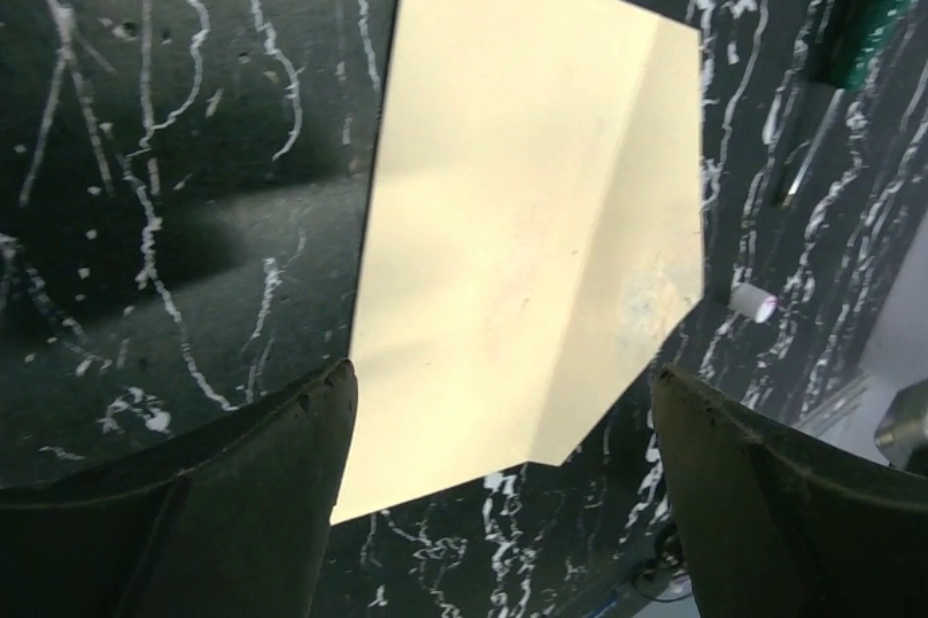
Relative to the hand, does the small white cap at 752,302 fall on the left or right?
Easy: right.
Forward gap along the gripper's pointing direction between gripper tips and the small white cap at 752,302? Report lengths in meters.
It's 0.157 m.
